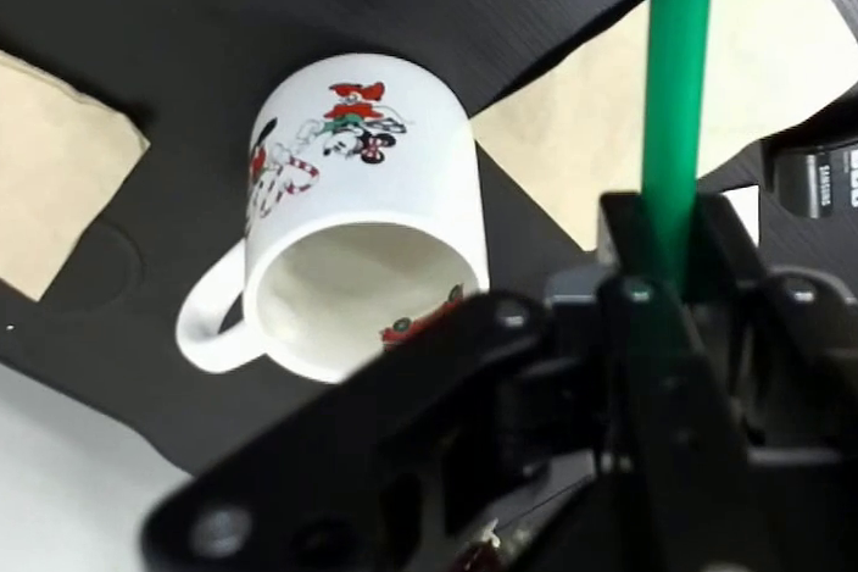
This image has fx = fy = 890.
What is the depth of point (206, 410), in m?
0.514
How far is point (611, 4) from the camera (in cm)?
38.6
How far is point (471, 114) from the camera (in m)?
0.411
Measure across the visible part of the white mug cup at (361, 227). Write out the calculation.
True size ≈ 13.3 cm
Edges: (303, 377), (424, 69)
Size in the image = √((424 - 303)² + (377 - 69)²) = 331 px
